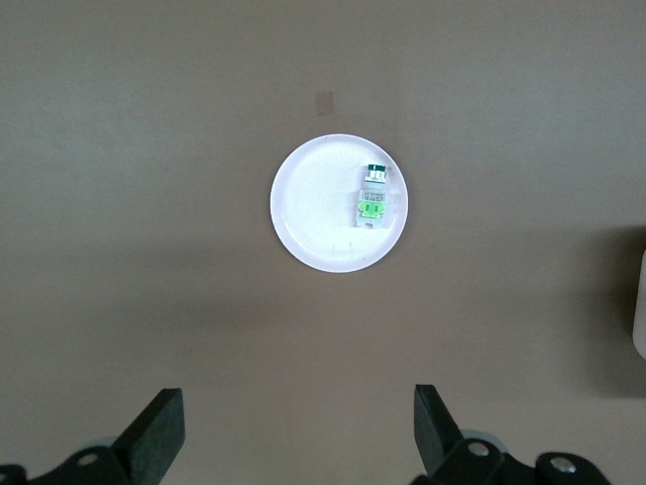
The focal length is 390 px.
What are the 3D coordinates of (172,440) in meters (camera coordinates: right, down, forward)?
(-0.055, 0.069, 0.138)

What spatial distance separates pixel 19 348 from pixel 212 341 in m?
0.30

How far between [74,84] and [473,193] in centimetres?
56.0

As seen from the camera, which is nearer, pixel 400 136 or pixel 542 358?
pixel 400 136

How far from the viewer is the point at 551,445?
0.59 m

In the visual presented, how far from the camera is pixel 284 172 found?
20.68 inches

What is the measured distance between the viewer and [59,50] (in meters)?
0.52

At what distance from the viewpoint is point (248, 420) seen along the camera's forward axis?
60.1 centimetres

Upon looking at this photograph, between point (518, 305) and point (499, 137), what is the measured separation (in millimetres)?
236

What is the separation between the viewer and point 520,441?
59.1 cm

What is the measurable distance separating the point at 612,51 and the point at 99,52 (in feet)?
2.18

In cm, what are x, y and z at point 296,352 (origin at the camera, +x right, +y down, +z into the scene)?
(-4.4, 15.6, 57.9)

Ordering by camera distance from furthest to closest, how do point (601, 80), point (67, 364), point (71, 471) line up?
point (67, 364), point (601, 80), point (71, 471)

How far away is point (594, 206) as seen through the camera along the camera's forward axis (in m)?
0.53

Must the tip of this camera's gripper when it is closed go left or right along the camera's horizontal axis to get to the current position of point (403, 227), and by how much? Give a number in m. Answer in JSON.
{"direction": "right", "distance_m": 0.114}

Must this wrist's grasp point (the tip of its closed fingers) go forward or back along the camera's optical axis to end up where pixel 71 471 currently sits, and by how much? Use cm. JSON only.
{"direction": "back", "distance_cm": 6.6}

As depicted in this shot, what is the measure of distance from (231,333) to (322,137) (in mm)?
310

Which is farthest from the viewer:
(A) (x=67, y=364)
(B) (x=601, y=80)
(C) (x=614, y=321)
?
(A) (x=67, y=364)

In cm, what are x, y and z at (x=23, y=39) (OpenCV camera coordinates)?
(-40.0, -27.4, 51.5)

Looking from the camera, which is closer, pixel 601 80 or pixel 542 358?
pixel 601 80

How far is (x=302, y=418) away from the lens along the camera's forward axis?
597 mm

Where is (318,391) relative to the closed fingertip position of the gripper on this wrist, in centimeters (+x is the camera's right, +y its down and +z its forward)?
(-0.1, 15.6, 42.4)

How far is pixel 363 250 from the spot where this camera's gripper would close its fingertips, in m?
0.39

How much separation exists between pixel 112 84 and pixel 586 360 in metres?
0.77

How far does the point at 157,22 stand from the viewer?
19.93 inches

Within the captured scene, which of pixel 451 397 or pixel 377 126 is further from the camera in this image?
pixel 451 397

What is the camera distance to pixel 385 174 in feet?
1.67
